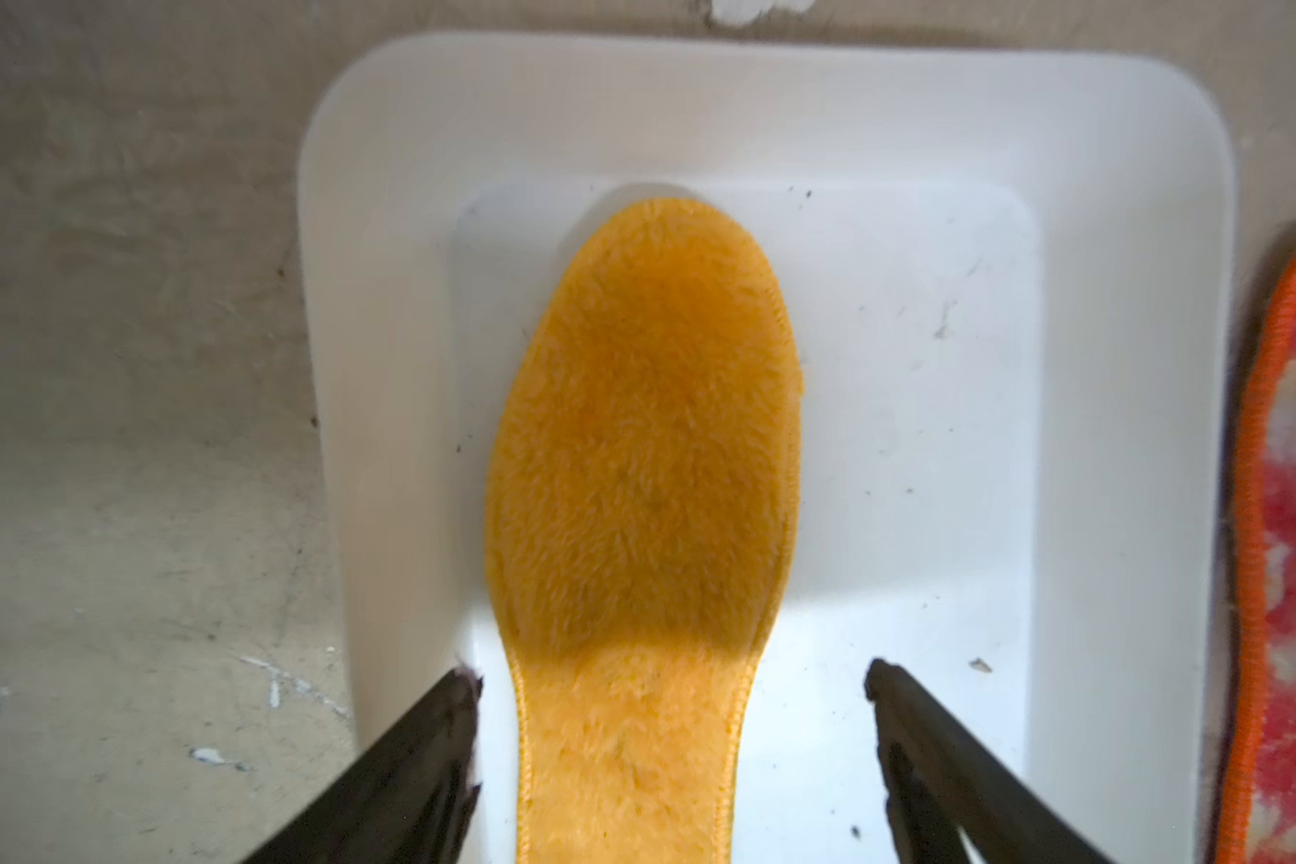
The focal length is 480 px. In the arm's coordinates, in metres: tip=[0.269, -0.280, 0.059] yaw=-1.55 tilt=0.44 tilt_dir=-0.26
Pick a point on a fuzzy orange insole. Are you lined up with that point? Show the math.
Fuzzy orange insole: pixel (640, 449)
Going straight down, the gripper lands at: (668, 629)
Error right in the image: about -0.007 m
Error up in the image: about 0.043 m
Image right, in the arm's axes = (cos(yaw), sin(yaw)) = (cos(-1.55), sin(-1.55)) = (0.021, -1.000)
Image up, in the arm's axes = (-sin(yaw), cos(yaw)) = (1.000, 0.021)
Move = error right * image right + error up * image up = -0.007 * (0.021, -1.000) + 0.043 * (1.000, 0.021) = (0.043, 0.008) m
New position = tip + move = (0.269, -0.280) + (0.043, 0.008) = (0.312, -0.272) m
Length of the move = sqrt(0.043^2 + 0.008^2) = 0.044 m
Lined up (within 0.02 m)? 0.044 >= 0.02, so no
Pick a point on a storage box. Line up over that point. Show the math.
Storage box: pixel (1119, 127)
Going straight down, the gripper lands at: (668, 629)
Error right in the image: about 0.100 m
Error up in the image: about 0.112 m
Image right, in the arm's axes = (cos(yaw), sin(yaw)) = (cos(-1.55), sin(-1.55)) = (0.021, -1.000)
Image up, in the arm's axes = (-sin(yaw), cos(yaw)) = (1.000, 0.021)
Move = error right * image right + error up * image up = 0.100 * (0.021, -1.000) + 0.112 * (1.000, 0.021) = (0.114, -0.098) m
New position = tip + move = (0.269, -0.280) + (0.114, -0.098) = (0.383, -0.378) m
Length of the move = sqrt(0.114^2 + (-0.098)^2) = 0.150 m
Lined up before moving (within 0.02 m)? 0.150 >= 0.02, so no
